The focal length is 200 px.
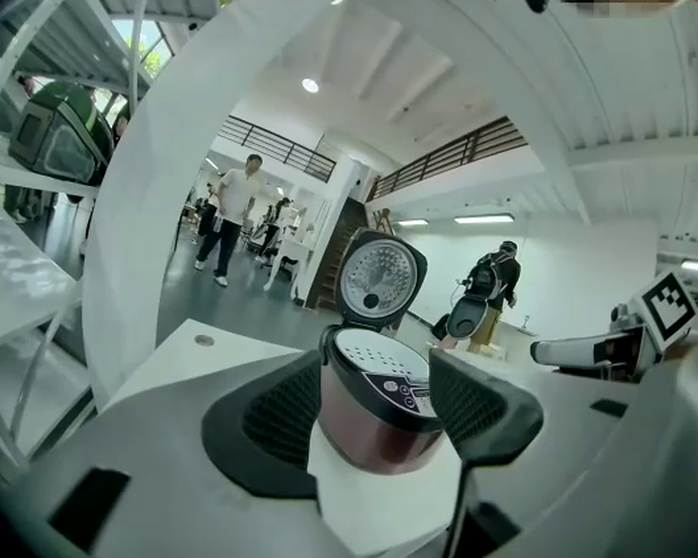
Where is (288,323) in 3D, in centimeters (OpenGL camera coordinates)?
(-67.8, -50.3, -220.3)

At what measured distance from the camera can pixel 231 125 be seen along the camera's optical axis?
4.618 metres

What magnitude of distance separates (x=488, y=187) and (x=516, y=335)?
2112mm

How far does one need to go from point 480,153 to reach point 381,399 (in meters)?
3.599

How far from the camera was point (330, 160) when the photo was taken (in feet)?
18.692

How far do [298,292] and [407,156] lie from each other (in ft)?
19.492

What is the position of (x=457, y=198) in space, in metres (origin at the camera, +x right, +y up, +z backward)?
(1.885, 1.402, -2.983)

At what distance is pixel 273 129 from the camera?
4974 mm

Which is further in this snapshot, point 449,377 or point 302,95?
point 302,95

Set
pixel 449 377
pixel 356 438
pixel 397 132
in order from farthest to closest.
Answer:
pixel 397 132
pixel 356 438
pixel 449 377

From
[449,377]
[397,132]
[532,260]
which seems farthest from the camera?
[397,132]

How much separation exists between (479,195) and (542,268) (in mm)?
1507

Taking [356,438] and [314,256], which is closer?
[356,438]

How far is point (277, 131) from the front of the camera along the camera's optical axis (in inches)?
197.56

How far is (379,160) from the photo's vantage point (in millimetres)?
5849

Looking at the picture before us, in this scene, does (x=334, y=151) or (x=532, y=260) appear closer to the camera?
(x=532, y=260)

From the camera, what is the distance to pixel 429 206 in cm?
391.7

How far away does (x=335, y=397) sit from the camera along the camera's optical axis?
32.9 cm

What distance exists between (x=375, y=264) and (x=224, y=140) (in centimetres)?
689.9

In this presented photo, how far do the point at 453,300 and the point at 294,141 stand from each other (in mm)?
6234

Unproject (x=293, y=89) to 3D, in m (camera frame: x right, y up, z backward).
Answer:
(-1.844, 5.514, -4.329)

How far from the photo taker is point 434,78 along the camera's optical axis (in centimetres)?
301.5

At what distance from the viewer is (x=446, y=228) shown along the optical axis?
418.6cm
